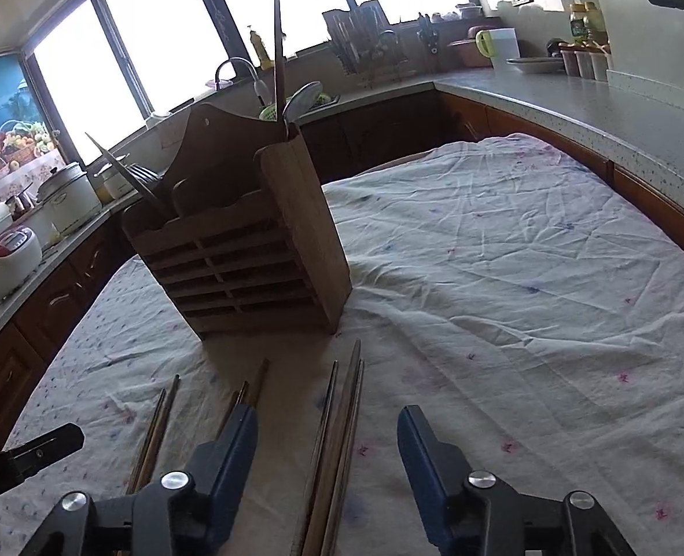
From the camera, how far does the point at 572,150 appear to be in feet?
1.222

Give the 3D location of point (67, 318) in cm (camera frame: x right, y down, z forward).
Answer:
(-96.4, 11.5, 98.0)

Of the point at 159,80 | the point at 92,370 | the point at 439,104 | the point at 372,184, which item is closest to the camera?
the point at 92,370

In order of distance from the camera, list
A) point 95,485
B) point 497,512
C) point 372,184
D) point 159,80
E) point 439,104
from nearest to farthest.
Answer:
point 497,512
point 95,485
point 372,184
point 439,104
point 159,80

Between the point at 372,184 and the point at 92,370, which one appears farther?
the point at 372,184

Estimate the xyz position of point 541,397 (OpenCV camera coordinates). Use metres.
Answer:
(0.102, 0.057, 0.153)

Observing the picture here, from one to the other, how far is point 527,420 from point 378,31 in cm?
156.2

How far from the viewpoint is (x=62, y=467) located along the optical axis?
8.13 inches

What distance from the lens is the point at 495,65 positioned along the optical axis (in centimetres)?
95.5

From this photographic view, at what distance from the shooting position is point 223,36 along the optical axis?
149.1cm

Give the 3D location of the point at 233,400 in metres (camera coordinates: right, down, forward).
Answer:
(-0.071, 0.080, 0.217)

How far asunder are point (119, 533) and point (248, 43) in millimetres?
1997

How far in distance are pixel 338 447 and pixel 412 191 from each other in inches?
12.18

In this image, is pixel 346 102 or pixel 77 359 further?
pixel 346 102

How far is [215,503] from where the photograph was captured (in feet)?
0.213

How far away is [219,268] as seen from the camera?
0.778ft

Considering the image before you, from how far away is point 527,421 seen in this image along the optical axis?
14.5 centimetres

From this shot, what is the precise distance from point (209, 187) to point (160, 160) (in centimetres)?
180.4

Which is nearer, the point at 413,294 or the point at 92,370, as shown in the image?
the point at 413,294

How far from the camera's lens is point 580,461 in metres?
0.117

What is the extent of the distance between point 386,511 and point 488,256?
7.77 inches

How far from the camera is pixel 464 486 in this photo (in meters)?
0.069

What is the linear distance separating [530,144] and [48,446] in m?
0.611
